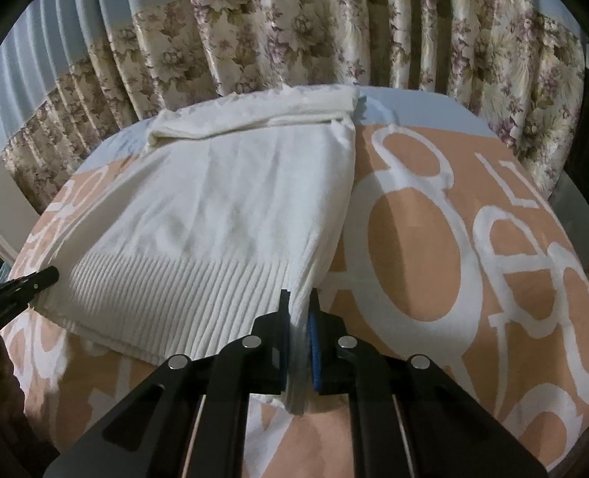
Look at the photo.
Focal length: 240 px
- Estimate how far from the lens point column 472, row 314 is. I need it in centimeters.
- 13.1 cm.
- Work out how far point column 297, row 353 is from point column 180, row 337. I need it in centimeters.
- 9.9 cm.
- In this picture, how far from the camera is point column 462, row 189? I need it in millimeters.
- 212 mm.
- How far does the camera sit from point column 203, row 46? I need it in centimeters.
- 57.9 cm.
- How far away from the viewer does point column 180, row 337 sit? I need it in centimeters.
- 14.6 cm.
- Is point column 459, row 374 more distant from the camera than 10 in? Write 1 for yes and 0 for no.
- 0
